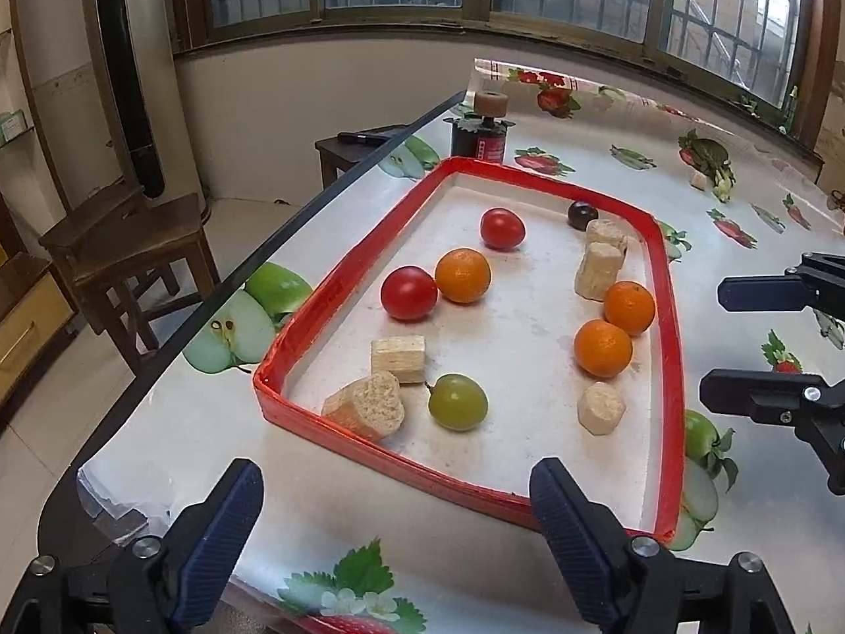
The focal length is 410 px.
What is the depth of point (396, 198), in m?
0.34
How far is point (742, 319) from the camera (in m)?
0.26
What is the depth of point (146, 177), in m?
1.44
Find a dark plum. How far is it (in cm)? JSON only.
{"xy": [582, 214], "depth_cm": 31.2}
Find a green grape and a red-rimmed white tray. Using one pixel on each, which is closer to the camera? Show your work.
Green grape: at (457, 402), depth ≈ 18.2 cm
Red-rimmed white tray: at (670, 344), depth ≈ 20.9 cm
Comparison: 18.2 < 20.9
Closer to the camera: green grape
